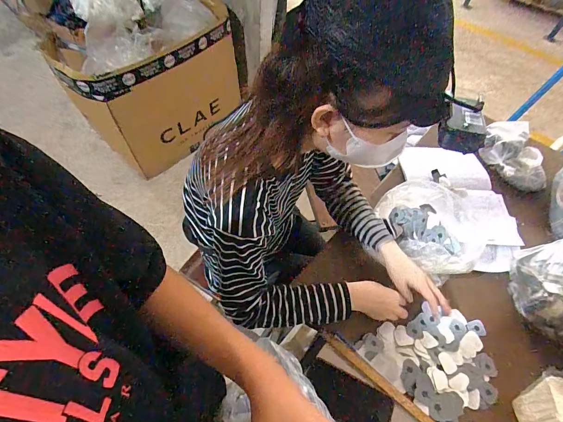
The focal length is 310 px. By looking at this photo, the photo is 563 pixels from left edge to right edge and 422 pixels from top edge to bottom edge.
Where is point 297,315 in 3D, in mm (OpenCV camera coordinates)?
(32, 213, 636)

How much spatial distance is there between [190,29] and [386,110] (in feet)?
5.603

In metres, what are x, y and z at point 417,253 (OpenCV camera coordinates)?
(0.307, 0.097, 0.702)

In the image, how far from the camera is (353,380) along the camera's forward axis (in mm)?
595

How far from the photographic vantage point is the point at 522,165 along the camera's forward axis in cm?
92.0

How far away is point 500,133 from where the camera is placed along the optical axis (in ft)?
3.276

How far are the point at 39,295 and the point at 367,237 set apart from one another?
24.38 inches

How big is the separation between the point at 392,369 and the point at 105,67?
70.53 inches

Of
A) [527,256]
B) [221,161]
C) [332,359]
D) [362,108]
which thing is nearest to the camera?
[362,108]

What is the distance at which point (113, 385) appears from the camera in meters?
0.241

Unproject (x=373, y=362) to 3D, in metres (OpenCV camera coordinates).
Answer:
(0.183, 0.302, 0.620)

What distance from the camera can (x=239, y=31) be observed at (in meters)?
1.726

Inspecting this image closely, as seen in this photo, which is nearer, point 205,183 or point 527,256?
point 205,183

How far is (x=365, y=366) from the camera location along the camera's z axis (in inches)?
24.18

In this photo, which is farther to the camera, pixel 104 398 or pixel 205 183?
pixel 205 183

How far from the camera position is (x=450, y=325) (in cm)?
68.0

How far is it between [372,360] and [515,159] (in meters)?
0.751

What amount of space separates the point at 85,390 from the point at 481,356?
2.413 ft

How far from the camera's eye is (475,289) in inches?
29.77

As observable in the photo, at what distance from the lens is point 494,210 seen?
34.52 inches

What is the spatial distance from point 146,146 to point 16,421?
1915mm

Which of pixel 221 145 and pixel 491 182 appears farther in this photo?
pixel 491 182

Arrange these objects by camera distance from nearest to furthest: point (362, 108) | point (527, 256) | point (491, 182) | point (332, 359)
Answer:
1. point (362, 108)
2. point (332, 359)
3. point (527, 256)
4. point (491, 182)
